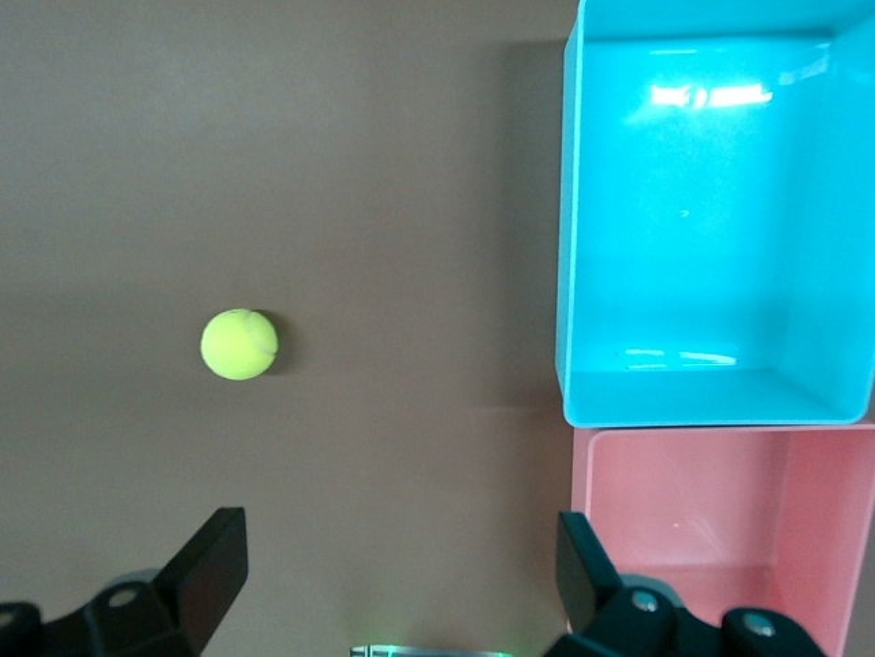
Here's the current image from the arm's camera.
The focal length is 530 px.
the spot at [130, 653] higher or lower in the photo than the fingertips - Lower
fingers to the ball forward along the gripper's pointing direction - 32.3 centimetres
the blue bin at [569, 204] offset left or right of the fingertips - Right by 11.2 centimetres
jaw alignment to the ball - Left by 16.9 centimetres / up by 1.2 centimetres
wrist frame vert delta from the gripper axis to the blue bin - Up by 12.7 centimetres
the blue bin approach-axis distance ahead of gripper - 25.8 centimetres
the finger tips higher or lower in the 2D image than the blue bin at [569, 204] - Lower
